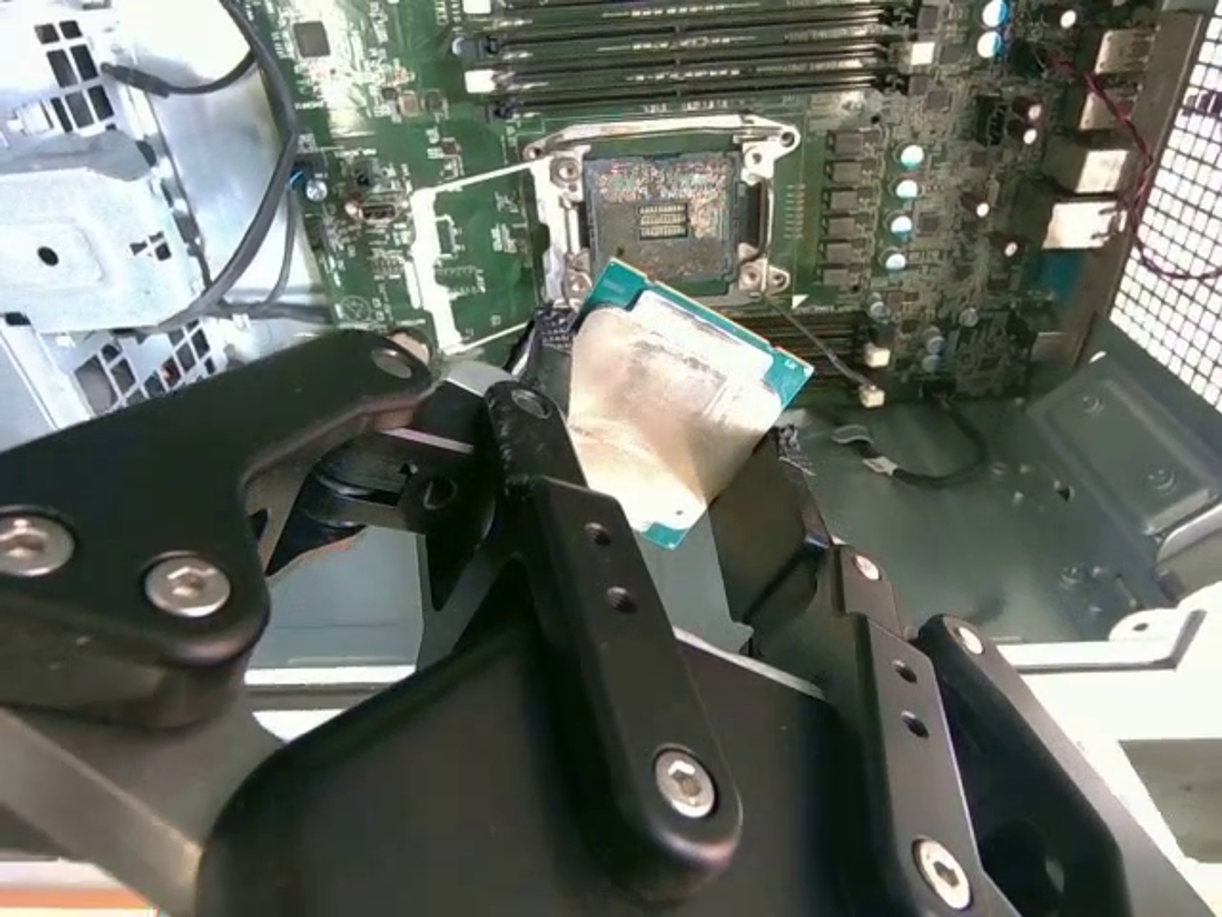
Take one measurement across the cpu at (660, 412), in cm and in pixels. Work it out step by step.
Real size ≈ 4.0 cm
Endpoints: (571, 362), (744, 460)
Size in the image = √((744 - 571)² + (460 - 362)²) = 199 px
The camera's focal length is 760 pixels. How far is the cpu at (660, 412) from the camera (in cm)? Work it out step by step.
Depth = focal length × real size / size in the image = 760 × 4.0 / 199 = 15.3 cm
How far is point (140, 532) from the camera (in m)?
0.062
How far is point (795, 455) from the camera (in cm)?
14.5
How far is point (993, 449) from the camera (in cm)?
31.0
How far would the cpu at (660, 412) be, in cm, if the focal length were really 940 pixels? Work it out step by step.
Depth = focal length × real size / size in the image = 940 × 4.0 / 199 = 18.9 cm
